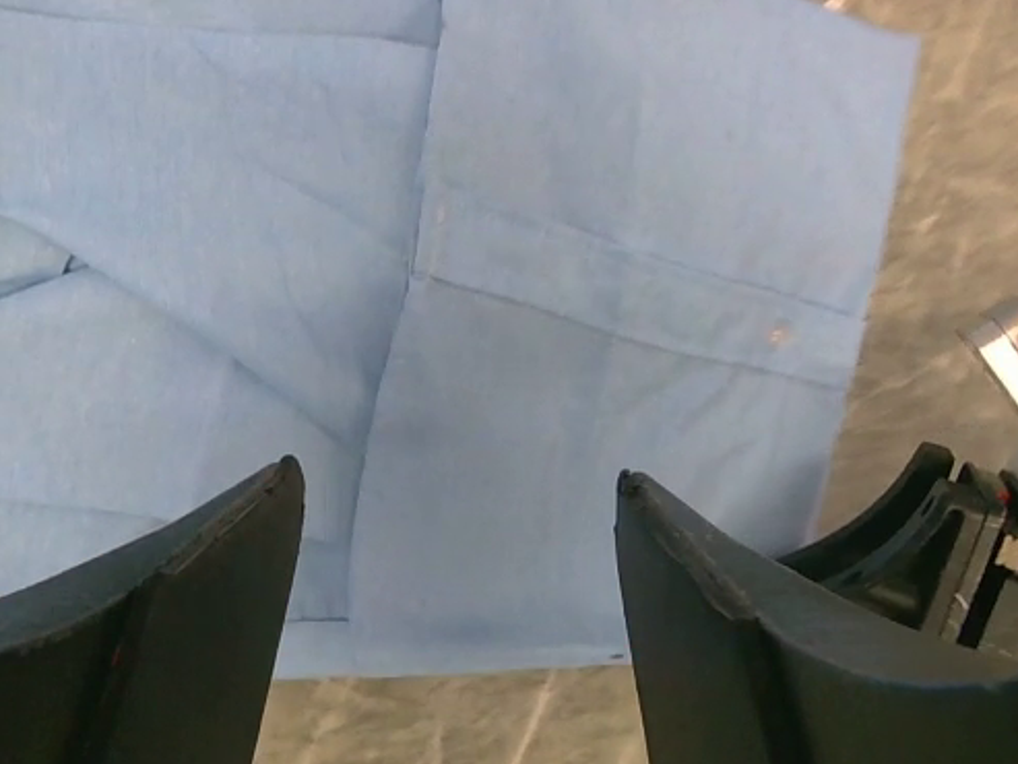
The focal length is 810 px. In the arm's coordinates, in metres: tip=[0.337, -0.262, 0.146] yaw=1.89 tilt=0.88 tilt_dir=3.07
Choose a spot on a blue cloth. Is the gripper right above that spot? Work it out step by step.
Blue cloth: pixel (465, 199)
Spot straight below the gripper: (311, 411)
Error right in the picture ≈ 0.052 m
Error up in the picture ≈ 0.070 m
Picture right, in the arm's axes = (cos(yaw), sin(yaw)) = (cos(1.89), sin(1.89)) = (-0.314, 0.949)
Picture up, in the arm's axes = (-sin(yaw), cos(yaw)) = (-0.949, -0.314)
Move = error right × picture right + error up × picture up = 0.052 × (-0.314, 0.949) + 0.070 × (-0.949, -0.314) = (-0.083, 0.027) m
New position = tip + move = (0.337, -0.262) + (-0.083, 0.027) = (0.254, -0.235) m
Length of the move = √((-0.083)² + 0.027²) = 0.087 m
Lined up (within 0.02 m)? 0.087 ≥ 0.02, so no
